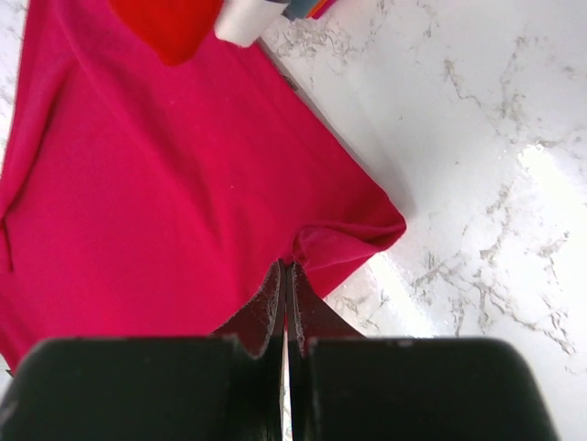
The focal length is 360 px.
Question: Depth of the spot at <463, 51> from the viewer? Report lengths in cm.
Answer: 17.6 centimetres.

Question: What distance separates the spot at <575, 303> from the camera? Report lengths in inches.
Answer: 7.1 inches.

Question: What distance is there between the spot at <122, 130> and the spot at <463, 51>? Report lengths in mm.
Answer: 256 millimetres.

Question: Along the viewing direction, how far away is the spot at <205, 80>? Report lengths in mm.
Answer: 246 millimetres.

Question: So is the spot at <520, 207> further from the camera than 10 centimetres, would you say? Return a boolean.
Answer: True

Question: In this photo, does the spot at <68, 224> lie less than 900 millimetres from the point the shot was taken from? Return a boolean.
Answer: True

